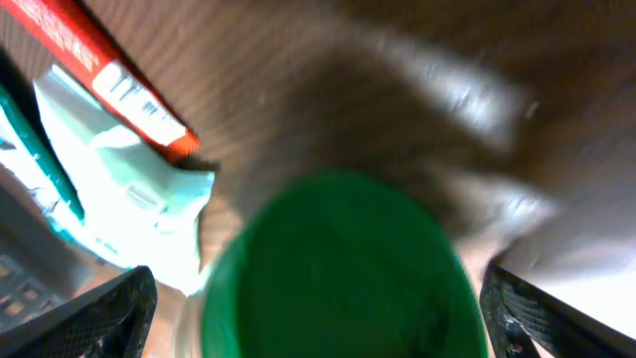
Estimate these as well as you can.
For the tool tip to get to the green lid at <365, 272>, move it 0.013 metres right, 0.013 metres up and 0.005 metres back.
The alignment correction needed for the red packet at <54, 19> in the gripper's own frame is 0.087 metres left and 0.075 metres up.
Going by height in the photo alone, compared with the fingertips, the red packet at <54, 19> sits higher.
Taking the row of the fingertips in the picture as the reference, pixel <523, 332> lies below it.
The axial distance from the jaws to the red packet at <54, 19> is 0.046 metres.
